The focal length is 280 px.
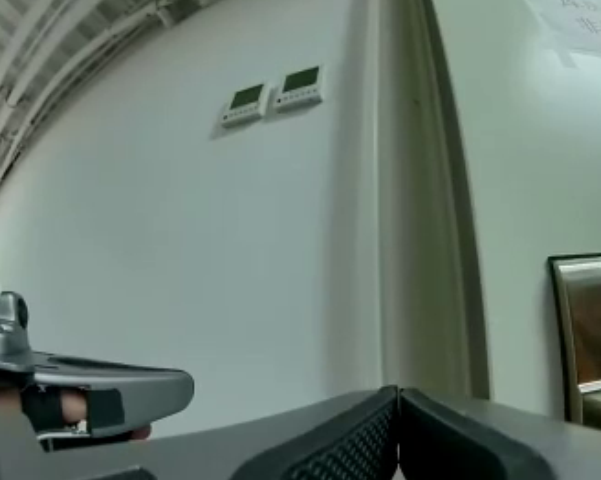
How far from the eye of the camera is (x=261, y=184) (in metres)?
0.44

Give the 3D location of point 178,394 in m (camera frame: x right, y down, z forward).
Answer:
(-0.080, 0.092, 0.163)

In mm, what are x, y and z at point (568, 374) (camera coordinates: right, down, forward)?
(190, 104, 127)

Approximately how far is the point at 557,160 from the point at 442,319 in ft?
0.66

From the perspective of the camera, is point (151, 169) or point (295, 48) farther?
point (151, 169)

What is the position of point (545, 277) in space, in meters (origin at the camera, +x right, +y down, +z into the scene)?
(0.189, 0.030, 0.160)

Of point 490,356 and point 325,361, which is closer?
point 490,356

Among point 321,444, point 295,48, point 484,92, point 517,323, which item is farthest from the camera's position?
point 295,48

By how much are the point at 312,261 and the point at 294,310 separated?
0.212 feet

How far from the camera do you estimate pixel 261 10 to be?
71.7 cm

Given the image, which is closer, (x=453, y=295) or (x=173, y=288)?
(x=453, y=295)

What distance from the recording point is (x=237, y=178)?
1.528ft

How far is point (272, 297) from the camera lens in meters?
0.36

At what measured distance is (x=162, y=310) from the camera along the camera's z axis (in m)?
0.46

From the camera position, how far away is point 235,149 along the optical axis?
0.49 meters

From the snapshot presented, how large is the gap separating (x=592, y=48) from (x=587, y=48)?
11 mm

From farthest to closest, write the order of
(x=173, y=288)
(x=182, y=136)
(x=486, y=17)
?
1. (x=182, y=136)
2. (x=173, y=288)
3. (x=486, y=17)

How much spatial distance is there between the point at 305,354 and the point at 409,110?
347 millimetres

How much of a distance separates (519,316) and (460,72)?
0.910 feet

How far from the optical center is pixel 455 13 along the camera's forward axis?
0.972 feet

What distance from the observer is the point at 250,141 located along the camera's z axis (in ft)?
1.59

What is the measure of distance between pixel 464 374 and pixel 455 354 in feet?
0.07

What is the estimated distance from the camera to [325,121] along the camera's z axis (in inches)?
16.62
